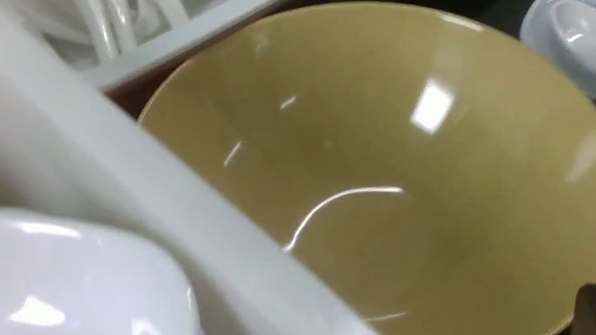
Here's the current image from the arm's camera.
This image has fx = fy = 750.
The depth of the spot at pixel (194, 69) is 376 millimetres.
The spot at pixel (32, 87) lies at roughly 286 millimetres from the camera.
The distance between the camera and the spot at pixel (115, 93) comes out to 358 millimetres.
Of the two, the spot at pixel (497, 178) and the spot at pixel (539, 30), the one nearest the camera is the spot at pixel (497, 178).
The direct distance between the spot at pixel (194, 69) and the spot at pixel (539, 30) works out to 239 millimetres.
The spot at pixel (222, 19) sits 385 millimetres from the camera.
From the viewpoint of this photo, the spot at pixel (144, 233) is 260 millimetres away.
